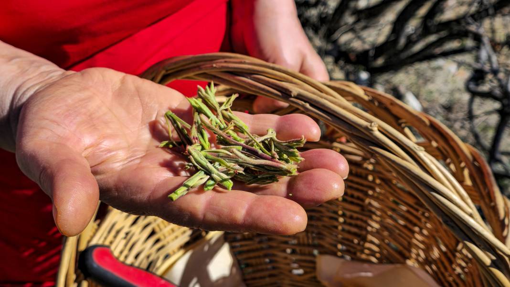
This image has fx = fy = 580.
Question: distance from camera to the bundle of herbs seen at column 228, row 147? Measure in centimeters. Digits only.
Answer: 29.1

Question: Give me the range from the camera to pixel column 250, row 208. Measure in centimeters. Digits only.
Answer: 25.5

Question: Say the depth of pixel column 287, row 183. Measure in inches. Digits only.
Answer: 11.0

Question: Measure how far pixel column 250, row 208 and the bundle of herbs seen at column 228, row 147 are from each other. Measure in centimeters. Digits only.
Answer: 4.7

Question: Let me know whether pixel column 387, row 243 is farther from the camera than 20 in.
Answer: no

